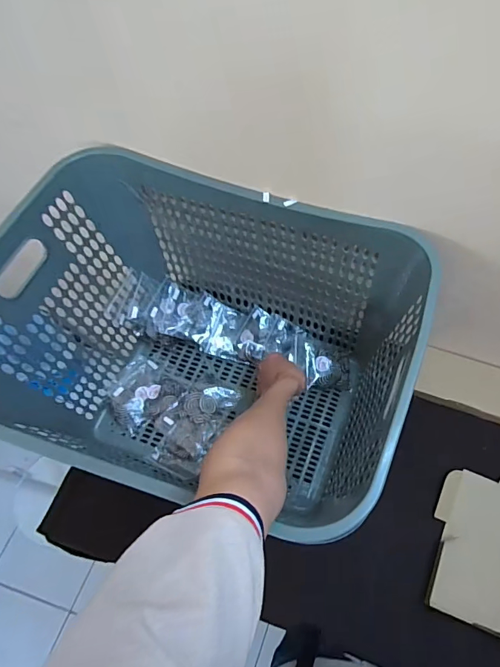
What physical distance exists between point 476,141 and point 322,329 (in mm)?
420

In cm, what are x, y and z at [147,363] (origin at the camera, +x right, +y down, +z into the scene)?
(-19.3, 6.3, 88.3)

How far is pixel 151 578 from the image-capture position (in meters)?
0.253

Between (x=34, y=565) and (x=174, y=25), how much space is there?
68.19 inches

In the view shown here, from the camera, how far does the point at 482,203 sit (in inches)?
26.81

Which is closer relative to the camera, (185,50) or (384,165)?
(185,50)

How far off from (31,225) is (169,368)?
1.132 feet

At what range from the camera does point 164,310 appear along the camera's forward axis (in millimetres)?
853

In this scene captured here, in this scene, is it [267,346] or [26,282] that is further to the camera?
[267,346]

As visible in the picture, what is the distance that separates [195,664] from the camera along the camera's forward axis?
212 millimetres

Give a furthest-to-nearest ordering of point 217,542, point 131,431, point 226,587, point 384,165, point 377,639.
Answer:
point 131,431, point 384,165, point 377,639, point 217,542, point 226,587

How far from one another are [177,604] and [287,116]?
0.719 m

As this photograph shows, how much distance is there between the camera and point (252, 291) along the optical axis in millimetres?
843

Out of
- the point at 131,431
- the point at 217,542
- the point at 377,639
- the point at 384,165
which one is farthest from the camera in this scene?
the point at 131,431

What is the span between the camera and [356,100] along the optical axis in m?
0.718

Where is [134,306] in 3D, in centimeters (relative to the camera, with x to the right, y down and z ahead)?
(-20.9, -4.8, 86.3)

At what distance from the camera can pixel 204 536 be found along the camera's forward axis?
286mm

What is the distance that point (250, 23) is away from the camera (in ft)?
2.209

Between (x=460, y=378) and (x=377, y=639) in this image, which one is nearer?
(x=377, y=639)

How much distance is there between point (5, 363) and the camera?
667 mm

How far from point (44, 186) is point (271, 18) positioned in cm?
41.4

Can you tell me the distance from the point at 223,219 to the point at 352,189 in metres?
0.246

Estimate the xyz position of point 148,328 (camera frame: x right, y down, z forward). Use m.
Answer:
(-0.186, -0.006, 0.862)
